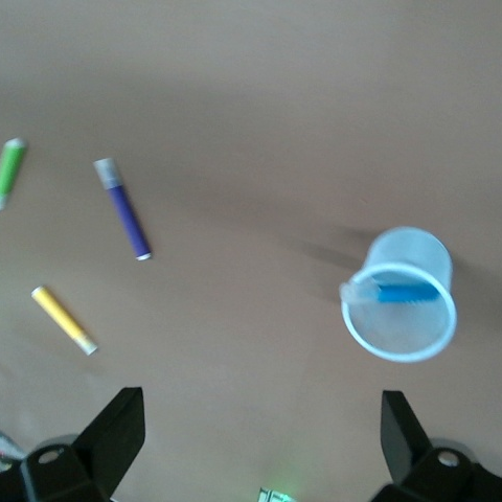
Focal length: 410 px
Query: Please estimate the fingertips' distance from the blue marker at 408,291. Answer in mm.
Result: 232 mm.
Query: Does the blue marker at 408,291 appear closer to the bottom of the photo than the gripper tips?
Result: No.
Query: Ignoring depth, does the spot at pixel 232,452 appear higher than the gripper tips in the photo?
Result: No.
